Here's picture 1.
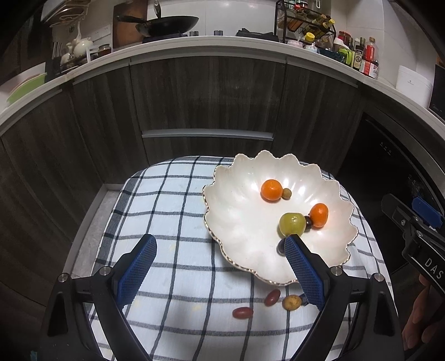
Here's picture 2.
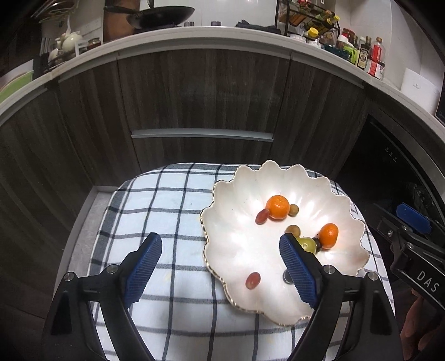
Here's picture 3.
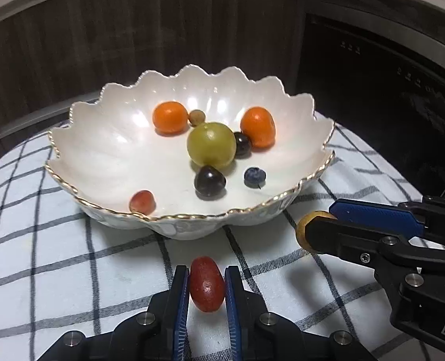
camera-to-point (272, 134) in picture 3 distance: 27 cm.
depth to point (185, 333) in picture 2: 17 cm.
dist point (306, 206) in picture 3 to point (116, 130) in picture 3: 24 cm.
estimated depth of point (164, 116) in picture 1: 63 cm.
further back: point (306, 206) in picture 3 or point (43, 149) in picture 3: Point (43, 149) in picture 3.
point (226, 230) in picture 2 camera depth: 27 cm.
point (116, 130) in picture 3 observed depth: 28 cm.
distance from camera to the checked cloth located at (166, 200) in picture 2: 32 cm.
